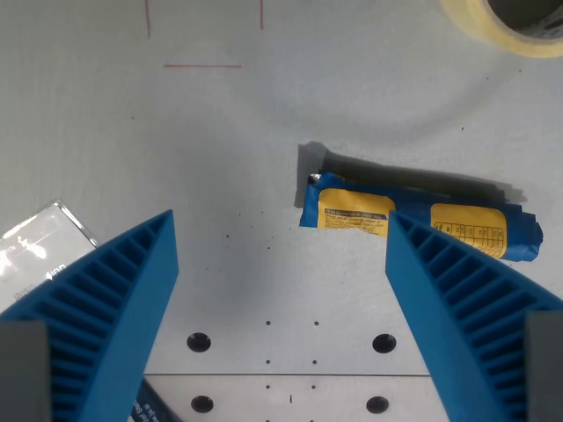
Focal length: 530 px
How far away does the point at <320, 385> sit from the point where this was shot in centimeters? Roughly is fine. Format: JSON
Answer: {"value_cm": 42}
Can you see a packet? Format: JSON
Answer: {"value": true}
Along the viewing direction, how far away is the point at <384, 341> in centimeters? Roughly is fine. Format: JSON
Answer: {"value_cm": 41}
